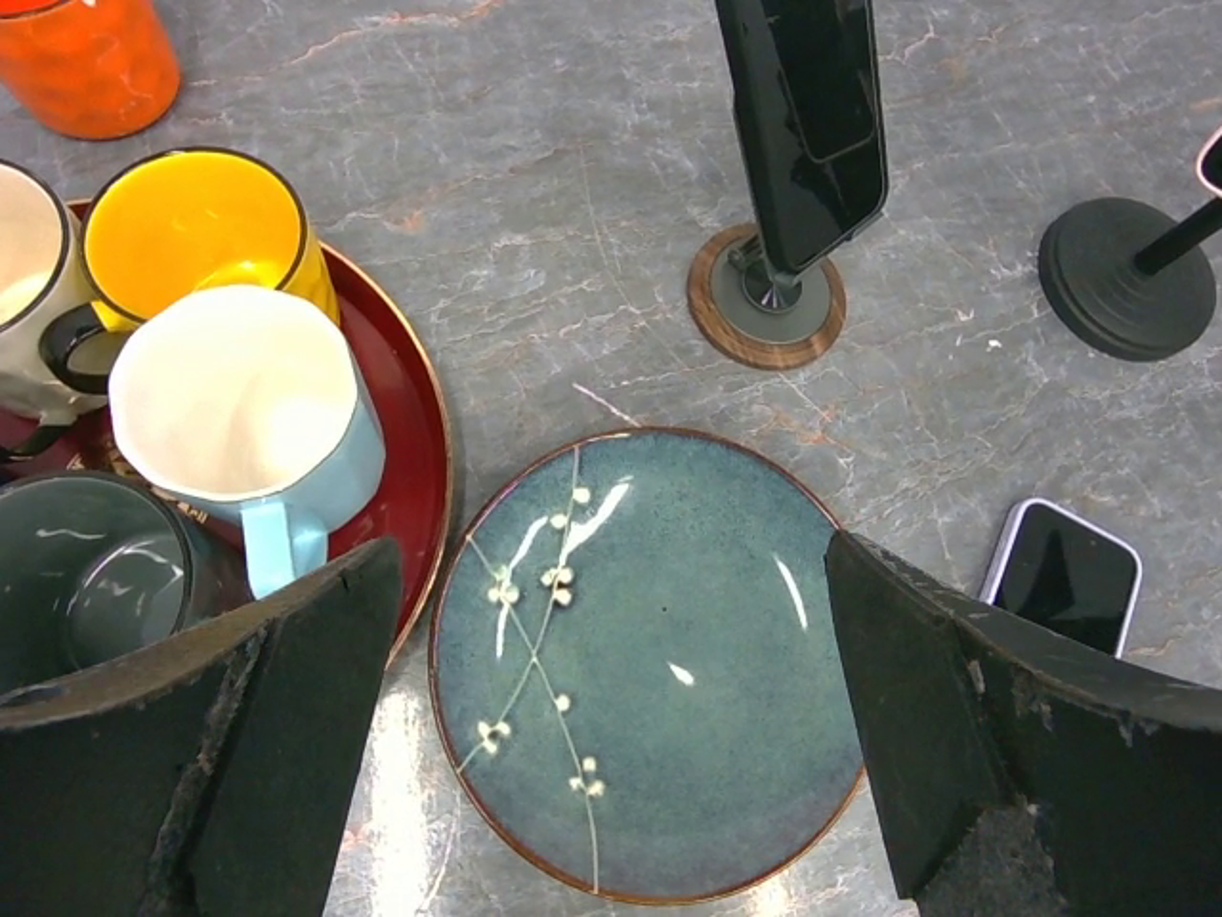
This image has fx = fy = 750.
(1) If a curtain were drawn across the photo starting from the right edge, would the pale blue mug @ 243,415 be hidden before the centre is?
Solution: No.
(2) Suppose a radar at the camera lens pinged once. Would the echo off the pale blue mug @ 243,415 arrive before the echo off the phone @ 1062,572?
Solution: Yes.
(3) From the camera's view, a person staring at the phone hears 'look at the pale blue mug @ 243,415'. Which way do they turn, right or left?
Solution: Left.
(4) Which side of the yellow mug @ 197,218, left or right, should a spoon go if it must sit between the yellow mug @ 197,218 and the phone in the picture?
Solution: Right.
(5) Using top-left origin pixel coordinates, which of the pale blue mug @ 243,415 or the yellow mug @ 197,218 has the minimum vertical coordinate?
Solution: The yellow mug.
